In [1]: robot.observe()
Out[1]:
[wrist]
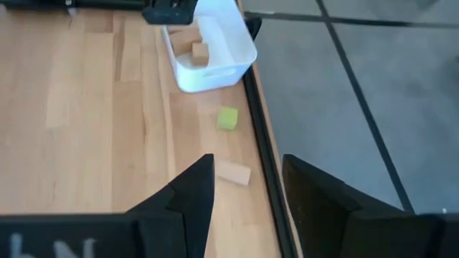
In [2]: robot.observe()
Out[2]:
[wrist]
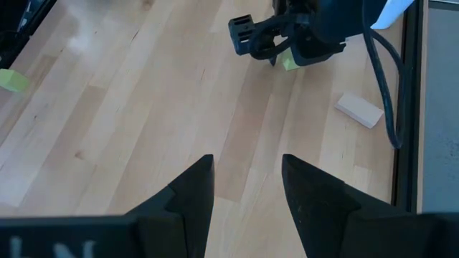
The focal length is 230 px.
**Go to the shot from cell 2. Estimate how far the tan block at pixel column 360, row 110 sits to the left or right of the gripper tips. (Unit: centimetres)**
Right 18.8cm

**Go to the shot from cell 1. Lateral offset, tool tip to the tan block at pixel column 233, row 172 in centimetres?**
Left 0.4cm

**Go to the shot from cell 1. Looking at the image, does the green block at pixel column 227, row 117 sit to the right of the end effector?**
No

